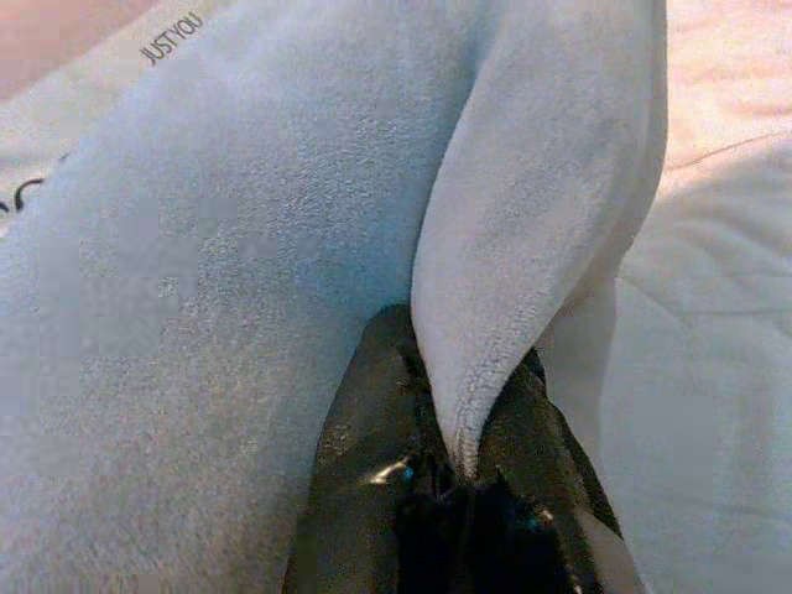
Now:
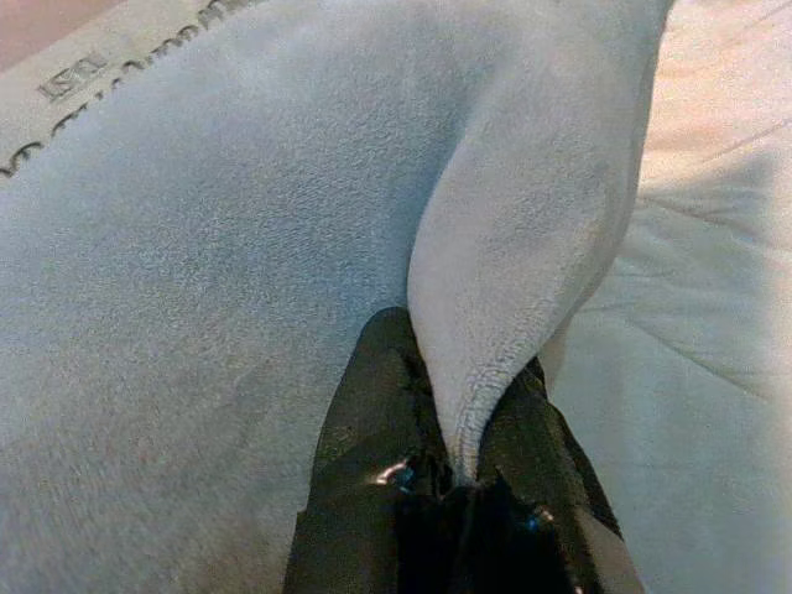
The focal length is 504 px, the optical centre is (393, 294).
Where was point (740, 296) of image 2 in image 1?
out of view
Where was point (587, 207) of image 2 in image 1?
moved
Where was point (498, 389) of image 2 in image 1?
moved
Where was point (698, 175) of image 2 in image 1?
out of view
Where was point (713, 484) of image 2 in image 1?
out of view
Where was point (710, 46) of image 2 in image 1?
out of view
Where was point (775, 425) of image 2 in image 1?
out of view
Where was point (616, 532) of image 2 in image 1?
on the gripper
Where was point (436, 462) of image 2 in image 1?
on the gripper
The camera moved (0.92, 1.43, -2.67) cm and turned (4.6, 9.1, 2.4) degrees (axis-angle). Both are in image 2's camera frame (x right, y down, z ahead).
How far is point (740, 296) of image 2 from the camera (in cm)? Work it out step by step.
In image 1: out of view, so can't triangulate
Depth ~ 24.7 cm
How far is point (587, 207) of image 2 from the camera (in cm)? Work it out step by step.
In image 1: it moved, so can't triangulate
Depth ~ 8.5 cm
